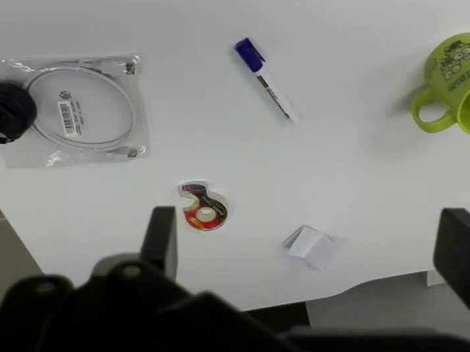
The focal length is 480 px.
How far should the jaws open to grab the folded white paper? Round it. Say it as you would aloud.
two inches
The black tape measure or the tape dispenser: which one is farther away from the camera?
the tape dispenser
